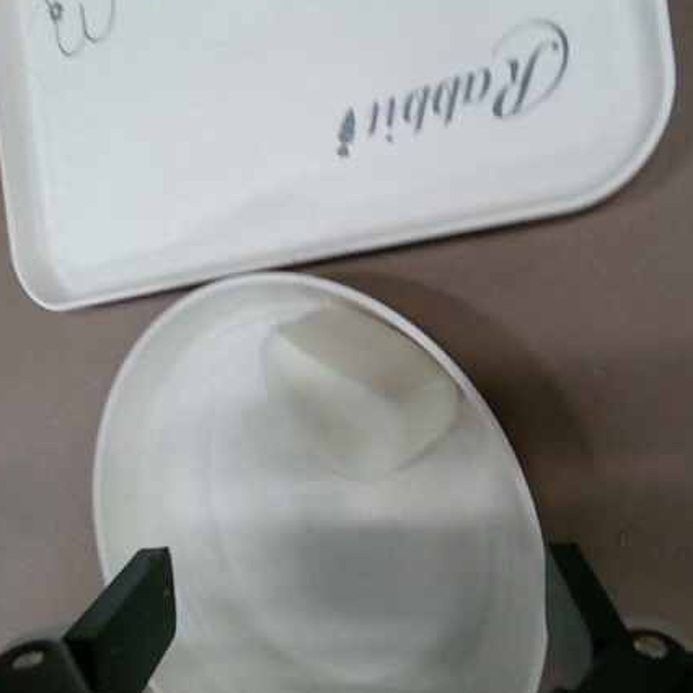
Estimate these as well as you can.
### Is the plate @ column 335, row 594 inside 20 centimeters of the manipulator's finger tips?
Yep

